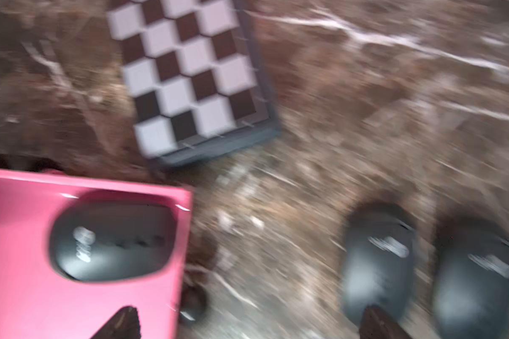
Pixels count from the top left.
Is the claim 'the black mouse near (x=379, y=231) is not on the left side of the photo' correct?
yes
Which way should the camera turn, left or right, for the black mouse to still be visible after whatever is at the centre of the current view has left the frame?
right
